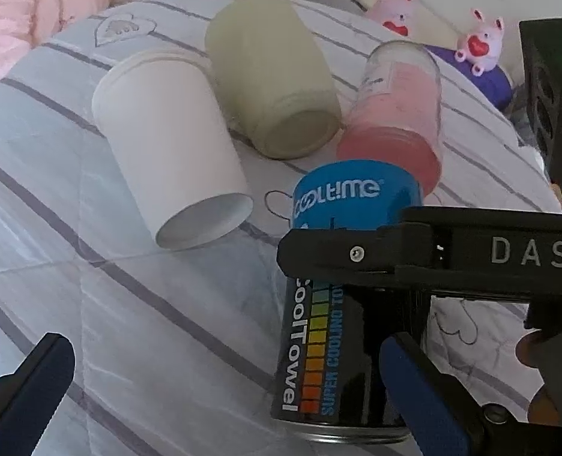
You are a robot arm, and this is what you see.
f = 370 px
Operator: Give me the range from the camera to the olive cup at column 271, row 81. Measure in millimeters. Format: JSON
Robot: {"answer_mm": 205}
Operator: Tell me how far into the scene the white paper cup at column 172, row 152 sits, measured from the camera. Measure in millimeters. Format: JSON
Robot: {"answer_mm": 161}
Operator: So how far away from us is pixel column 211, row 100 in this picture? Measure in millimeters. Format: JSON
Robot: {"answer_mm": 191}
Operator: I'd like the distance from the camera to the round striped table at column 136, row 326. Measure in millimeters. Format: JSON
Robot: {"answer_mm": 159}
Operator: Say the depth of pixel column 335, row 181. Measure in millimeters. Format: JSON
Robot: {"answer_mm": 155}
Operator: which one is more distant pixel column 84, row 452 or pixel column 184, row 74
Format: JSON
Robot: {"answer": "pixel column 184, row 74"}
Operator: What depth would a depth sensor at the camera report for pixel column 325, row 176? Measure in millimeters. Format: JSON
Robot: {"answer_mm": 159}
